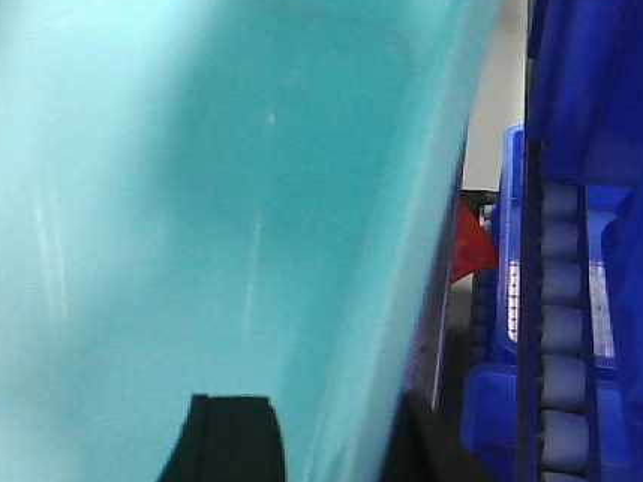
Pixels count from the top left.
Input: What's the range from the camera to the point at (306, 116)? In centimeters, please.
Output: It's about 22.7 cm away.
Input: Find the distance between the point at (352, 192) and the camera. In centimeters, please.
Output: The depth is 22.3 cm.
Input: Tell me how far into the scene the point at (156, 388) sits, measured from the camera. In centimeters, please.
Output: It's 20.9 cm away.
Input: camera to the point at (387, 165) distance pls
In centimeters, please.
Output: Its depth is about 22.1 cm.
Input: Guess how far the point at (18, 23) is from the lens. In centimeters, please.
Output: Close to 22.0 cm.
